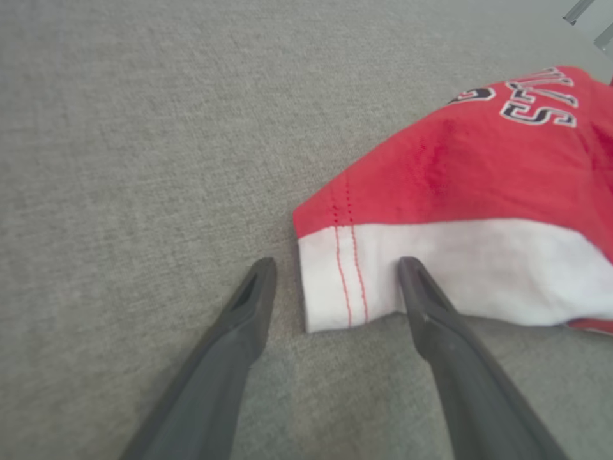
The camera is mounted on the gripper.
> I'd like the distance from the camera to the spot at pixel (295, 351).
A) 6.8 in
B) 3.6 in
B
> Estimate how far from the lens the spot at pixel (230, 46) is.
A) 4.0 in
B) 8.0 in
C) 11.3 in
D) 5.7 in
D
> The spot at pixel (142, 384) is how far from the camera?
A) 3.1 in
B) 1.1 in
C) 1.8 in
A
